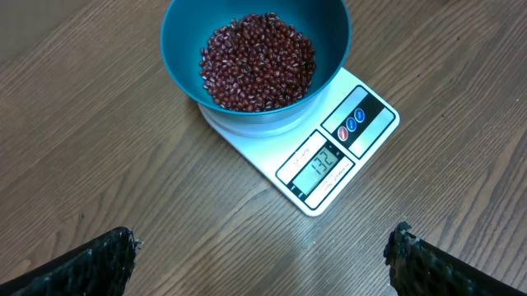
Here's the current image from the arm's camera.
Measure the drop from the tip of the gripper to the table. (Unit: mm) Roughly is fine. 191
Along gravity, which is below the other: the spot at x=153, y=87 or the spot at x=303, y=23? spot at x=153, y=87
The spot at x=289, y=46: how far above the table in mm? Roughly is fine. 53
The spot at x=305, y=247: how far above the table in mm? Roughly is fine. 0
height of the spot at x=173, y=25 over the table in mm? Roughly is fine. 93
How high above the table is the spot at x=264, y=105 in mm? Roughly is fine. 50
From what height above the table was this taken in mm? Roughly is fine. 292
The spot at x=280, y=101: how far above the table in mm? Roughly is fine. 49
